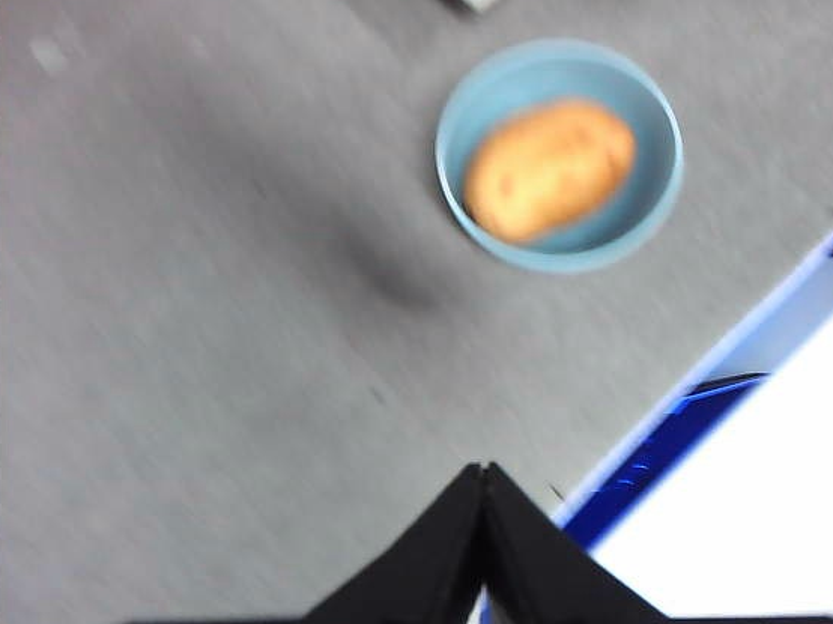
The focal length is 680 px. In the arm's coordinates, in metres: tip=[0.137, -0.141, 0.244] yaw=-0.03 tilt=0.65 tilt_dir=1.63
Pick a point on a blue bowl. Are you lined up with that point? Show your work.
Blue bowl: pixel (525, 75)
Going straight down, the gripper lands at: (517, 538)
Error right in the image ≈ 0.009 m
Error up in the image ≈ 0.232 m
Image right, in the arm's axes = (cos(yaw), sin(yaw)) = (cos(-0.03), sin(-0.03)) = (1.000, -0.030)
Image up, in the arm's axes = (-sin(yaw), cos(yaw)) = (0.030, 1.000)
Move = error right × image right + error up × image up = 0.009 × (1.000, -0.030) + 0.232 × (0.030, 1.000) = (0.016, 0.232) m
New position = tip + move = (0.137, -0.141) + (0.016, 0.232) = (0.153, 0.091) m
Distance to move = √(0.016² + 0.232²) = 0.233 m
Lined up (within 0.02 m)? 0.233 ≥ 0.02, so no
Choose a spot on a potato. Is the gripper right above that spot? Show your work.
Potato: pixel (558, 158)
Going straight down, the gripper lands at: (517, 538)
Error right in the image ≈ 0.025 m
Error up in the image ≈ 0.186 m
Image right, in the arm's axes = (cos(yaw), sin(yaw)) = (cos(-0.03), sin(-0.03)) = (1.000, -0.030)
Image up, in the arm's axes = (-sin(yaw), cos(yaw)) = (0.030, 1.000)
Move = error right × image right + error up × image up = 0.025 × (1.000, -0.030) + 0.186 × (0.030, 1.000) = (0.031, 0.185) m
New position = tip + move = (0.137, -0.141) + (0.031, 0.185) = (0.168, 0.044) m
Distance to move = √(0.031² + 0.185²) = 0.188 m
Lined up (within 0.02 m)? 0.188 ≥ 0.02, so no
